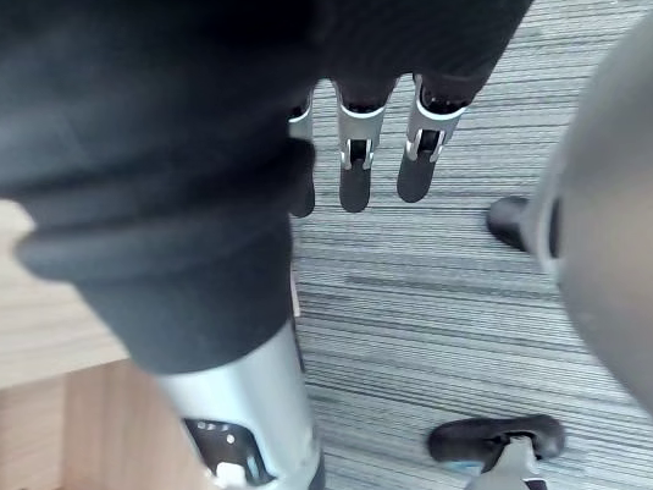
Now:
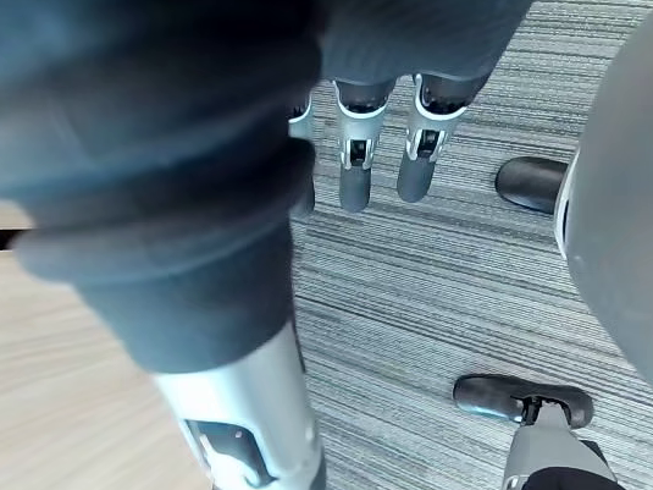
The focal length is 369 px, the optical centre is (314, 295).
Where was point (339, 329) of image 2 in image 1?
[341, 410]
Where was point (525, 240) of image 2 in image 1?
[513, 297]
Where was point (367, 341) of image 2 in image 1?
[372, 420]
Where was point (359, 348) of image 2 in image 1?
[365, 429]
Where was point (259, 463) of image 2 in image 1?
on the gripper
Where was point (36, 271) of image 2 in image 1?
on the gripper
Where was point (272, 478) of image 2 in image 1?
on the gripper
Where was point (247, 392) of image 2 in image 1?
on the gripper
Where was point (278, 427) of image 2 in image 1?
on the gripper
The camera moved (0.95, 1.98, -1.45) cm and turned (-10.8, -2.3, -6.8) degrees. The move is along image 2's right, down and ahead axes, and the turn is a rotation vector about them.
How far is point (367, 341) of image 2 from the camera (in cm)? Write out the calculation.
Same point in image 1: (372, 420)
Lens distortion: small
Without the rotation = (372, 420) rotated by (10.8, 2.3, 6.8) degrees = (374, 353)
Parallax in y = 353 − 341 = 12 px
Pixels from centre = 353 − 295 = 58 px
Depth = (focal length × move down − pixels from centre × move ahead) ÷ parallax = (369 × 1.98 − 58 × (-1.45)) ÷ 12 = (730.62 − (-84.1)) ÷ 12 = 814.72 ÷ 12 = 67.9 cm
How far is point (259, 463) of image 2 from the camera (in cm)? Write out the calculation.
Same point in image 1: it moves with the camera, so can't triangulate
Estimated depth ≈ 7.4 cm
